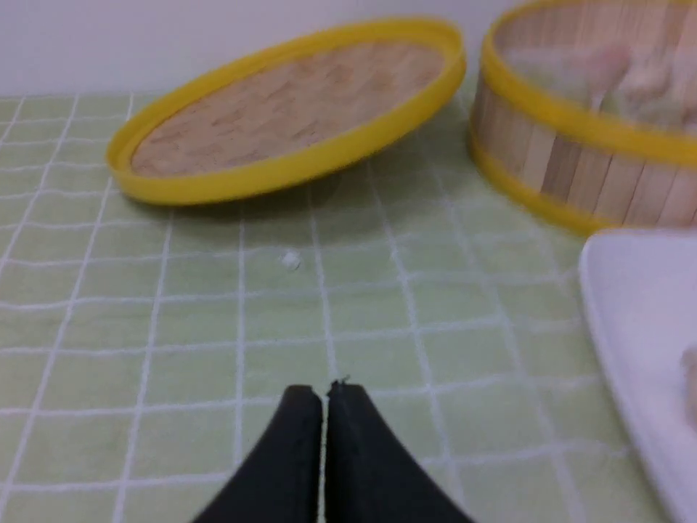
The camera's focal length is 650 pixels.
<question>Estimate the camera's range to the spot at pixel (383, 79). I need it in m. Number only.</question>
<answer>0.495</answer>
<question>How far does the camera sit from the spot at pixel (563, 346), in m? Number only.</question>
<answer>0.359</answer>
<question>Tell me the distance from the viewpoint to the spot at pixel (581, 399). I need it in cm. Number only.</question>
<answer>33.1</answer>
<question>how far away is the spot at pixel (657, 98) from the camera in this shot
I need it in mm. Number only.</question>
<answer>506</answer>
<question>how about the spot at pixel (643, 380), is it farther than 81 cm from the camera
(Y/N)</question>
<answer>N</answer>
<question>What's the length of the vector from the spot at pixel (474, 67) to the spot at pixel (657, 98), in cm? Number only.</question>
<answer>17.0</answer>
